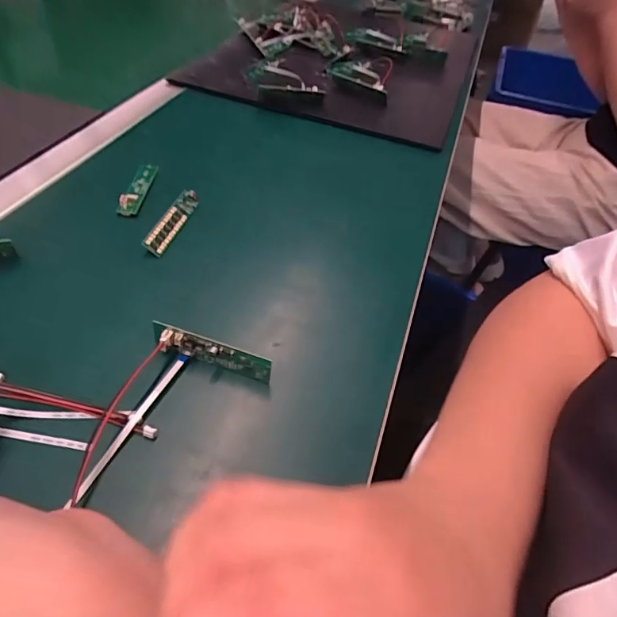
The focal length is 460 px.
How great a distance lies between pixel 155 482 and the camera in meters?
0.252

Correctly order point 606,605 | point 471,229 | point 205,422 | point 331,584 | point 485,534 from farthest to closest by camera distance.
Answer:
point 471,229
point 205,422
point 485,534
point 606,605
point 331,584

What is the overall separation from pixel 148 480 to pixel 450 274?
0.923 m

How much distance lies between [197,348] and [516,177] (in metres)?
0.743

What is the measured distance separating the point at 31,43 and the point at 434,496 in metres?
1.048

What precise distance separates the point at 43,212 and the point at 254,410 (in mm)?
269

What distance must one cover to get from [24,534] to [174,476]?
0.125 metres

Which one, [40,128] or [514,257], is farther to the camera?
[514,257]

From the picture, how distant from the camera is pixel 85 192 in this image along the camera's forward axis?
431 millimetres

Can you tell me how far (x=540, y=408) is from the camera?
9.42 inches

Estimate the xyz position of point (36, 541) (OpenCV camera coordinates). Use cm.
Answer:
(-8.0, 6.8, 13.5)

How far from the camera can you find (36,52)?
86.9cm

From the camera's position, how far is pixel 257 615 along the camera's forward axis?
0.118m

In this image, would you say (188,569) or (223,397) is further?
(223,397)

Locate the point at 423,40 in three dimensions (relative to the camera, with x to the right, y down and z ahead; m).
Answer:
(0.188, -0.439, 0.753)

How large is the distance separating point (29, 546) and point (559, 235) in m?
0.928

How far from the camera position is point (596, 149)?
818 mm

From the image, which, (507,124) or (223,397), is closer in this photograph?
(223,397)

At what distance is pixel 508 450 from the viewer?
8.56 inches

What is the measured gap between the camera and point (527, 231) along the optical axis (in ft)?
2.862

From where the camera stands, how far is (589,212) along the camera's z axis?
811mm

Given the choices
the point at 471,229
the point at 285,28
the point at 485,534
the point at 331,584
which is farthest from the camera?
the point at 471,229

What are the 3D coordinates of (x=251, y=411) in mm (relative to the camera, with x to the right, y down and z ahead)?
(-36, 66, 295)
